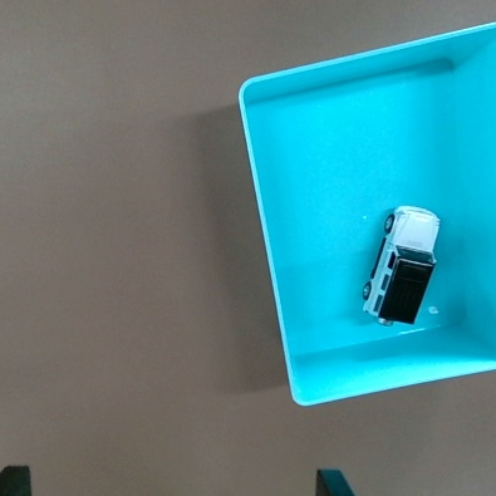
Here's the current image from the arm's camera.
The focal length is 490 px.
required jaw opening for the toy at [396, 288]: 2.3 inches
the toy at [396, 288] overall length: 5.2 inches
